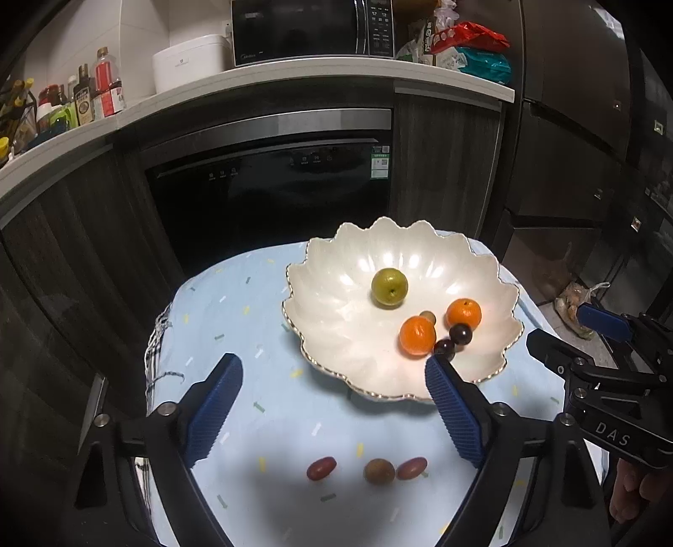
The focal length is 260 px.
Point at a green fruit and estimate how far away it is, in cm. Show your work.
Position in the image: (389, 288)
Opposite edges: (389, 268), (389, 307)
Span in the image = 307 - 268 = 39 px
Real span ≈ 5.0 cm
Depth = focal length × real span / span in the image = 260 × 5.0 / 39 = 33.3 cm
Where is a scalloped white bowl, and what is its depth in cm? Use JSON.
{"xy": [337, 333], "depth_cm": 31.0}
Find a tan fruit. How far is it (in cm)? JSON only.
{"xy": [380, 471], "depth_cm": 17.8}
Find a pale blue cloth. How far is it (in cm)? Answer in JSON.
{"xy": [261, 404], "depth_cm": 25.0}
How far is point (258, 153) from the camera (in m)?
0.492
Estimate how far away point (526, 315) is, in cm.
31.1
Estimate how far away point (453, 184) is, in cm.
60.7
